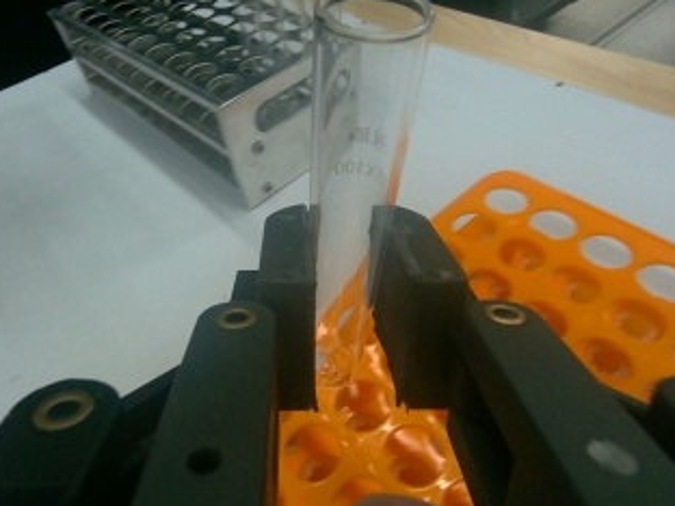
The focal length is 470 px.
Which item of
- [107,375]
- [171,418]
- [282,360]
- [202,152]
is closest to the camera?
[171,418]

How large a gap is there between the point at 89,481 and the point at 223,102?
0.22 metres

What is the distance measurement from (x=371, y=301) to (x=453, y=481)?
7.7cm

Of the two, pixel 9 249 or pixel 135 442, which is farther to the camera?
pixel 9 249

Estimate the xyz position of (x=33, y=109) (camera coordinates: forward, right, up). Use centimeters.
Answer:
(40.2, -27.3, 12.9)

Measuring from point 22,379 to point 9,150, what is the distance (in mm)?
228

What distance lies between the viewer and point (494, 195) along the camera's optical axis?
0.773ft

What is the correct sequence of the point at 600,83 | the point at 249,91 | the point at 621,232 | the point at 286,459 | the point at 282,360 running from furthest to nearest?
the point at 600,83 → the point at 249,91 → the point at 621,232 → the point at 286,459 → the point at 282,360

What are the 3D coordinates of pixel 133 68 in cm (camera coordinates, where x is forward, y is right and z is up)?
(31.4, -14.1, 12.8)

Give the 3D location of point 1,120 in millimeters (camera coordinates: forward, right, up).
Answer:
(395, -298, 118)

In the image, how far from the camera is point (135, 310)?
25.0cm

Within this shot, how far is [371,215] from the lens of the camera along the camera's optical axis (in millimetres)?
79

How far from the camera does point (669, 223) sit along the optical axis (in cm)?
25.7

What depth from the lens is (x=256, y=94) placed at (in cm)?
25.2

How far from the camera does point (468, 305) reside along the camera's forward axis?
0.08 meters

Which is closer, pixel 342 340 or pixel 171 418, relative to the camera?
pixel 171 418

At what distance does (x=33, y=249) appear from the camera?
11.35 inches

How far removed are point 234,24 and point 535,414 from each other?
0.31 m

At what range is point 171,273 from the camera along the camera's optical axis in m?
0.27

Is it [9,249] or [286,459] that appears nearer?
[286,459]

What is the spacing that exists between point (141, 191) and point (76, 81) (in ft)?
0.66

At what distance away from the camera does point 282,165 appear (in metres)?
0.29

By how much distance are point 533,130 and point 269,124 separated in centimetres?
17.6
